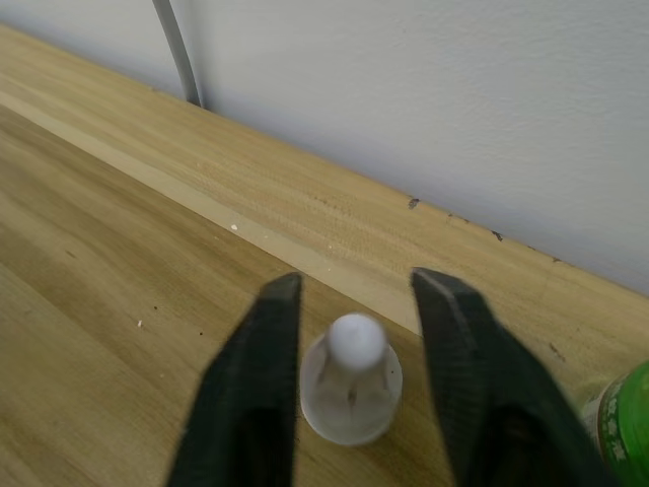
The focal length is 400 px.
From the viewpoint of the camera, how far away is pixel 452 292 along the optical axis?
0.265 feet

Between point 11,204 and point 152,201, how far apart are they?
68mm

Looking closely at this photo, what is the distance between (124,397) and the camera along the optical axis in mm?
126

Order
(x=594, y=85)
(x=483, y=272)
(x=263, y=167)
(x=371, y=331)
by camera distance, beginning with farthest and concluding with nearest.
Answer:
(x=263, y=167), (x=483, y=272), (x=594, y=85), (x=371, y=331)

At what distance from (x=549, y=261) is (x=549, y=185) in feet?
0.101

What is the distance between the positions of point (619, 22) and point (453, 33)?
4.8 centimetres

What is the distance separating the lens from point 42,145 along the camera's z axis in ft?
0.697

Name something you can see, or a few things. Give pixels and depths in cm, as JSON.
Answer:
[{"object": "small white cap", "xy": [350, 380], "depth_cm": 9.7}]

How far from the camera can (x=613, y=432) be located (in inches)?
3.76

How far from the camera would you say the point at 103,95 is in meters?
0.243

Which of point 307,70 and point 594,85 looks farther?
point 307,70

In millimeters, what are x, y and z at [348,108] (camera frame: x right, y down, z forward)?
(10, -61, 183)

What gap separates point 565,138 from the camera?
14.1 cm

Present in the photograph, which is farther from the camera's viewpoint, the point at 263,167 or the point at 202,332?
the point at 263,167

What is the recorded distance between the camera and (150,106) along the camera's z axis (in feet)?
0.776

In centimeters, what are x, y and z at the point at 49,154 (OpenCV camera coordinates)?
(-14.6, -4.5, 20.7)

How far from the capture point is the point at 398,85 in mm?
163

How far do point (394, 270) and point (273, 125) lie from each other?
0.112 meters
